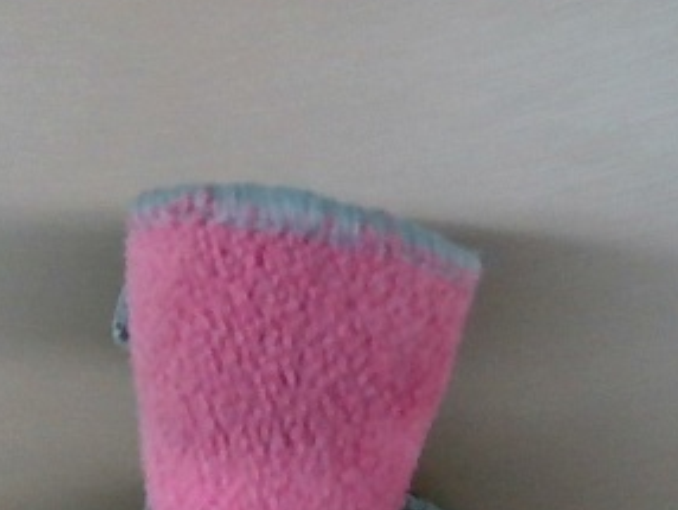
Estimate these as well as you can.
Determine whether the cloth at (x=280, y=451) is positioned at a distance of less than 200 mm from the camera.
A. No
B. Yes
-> B. Yes
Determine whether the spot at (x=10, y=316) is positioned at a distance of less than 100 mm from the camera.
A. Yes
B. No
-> B. No
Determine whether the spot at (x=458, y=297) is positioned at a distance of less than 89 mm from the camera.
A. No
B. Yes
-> A. No
